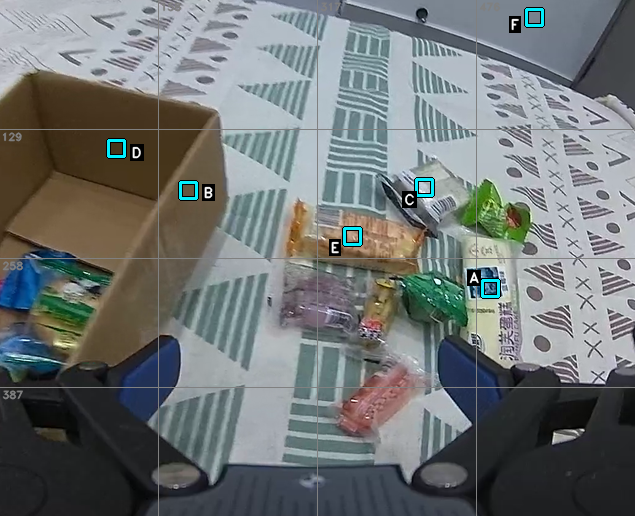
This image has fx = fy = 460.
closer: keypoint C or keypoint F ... keypoint C
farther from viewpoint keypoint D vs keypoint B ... keypoint D
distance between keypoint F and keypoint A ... 146.4 cm
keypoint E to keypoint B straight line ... 13.5 cm
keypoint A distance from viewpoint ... 32.5 cm
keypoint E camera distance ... 32.8 cm
